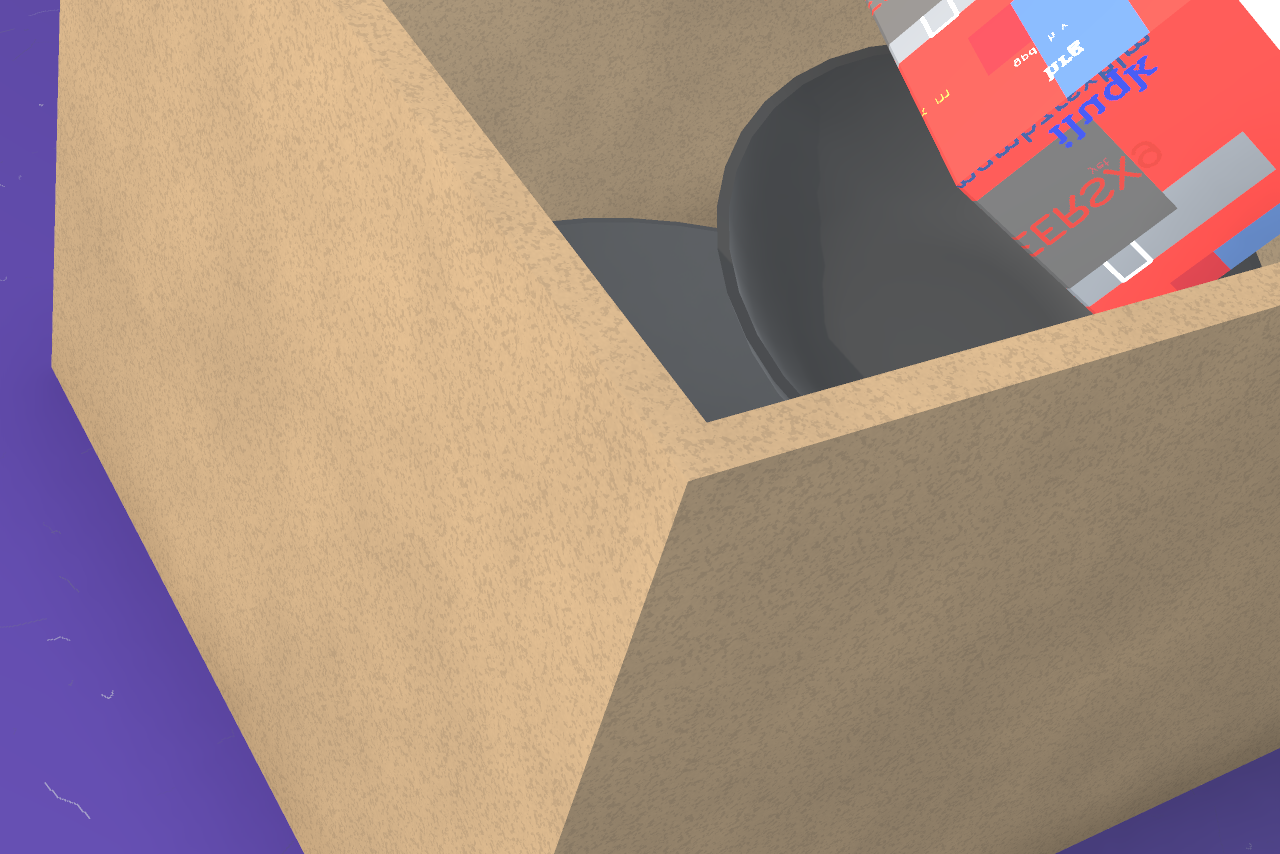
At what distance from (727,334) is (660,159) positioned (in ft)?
0.260

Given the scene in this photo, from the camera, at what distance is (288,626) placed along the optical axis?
17.69 inches

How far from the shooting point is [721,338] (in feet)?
1.934

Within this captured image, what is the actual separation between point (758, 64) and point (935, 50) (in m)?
0.217

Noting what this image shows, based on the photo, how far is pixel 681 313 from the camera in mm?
588

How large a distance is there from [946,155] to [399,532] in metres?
0.136

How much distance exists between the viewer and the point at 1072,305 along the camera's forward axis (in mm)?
523

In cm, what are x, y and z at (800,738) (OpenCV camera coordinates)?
(3.1, 6.1, 37.8)

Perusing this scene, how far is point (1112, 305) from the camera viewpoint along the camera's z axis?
423mm

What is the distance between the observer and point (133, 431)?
518 mm

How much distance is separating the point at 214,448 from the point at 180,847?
0.098 m

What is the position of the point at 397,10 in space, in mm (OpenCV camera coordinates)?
(-67, -115, 532)

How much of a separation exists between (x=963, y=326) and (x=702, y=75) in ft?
0.499

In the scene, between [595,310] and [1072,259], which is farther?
[1072,259]

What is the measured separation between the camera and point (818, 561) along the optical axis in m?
0.327

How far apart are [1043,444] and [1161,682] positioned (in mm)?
155

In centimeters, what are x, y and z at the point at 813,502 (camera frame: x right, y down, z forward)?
(2.8, 1.2, 31.1)

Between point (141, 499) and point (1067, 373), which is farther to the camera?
point (141, 499)

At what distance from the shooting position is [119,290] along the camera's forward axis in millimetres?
499

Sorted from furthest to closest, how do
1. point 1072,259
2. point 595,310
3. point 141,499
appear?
point 141,499
point 1072,259
point 595,310

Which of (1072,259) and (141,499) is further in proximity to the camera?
(141,499)

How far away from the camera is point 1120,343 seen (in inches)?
13.11

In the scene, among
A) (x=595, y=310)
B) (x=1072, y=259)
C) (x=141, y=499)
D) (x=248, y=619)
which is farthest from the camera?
(x=141, y=499)
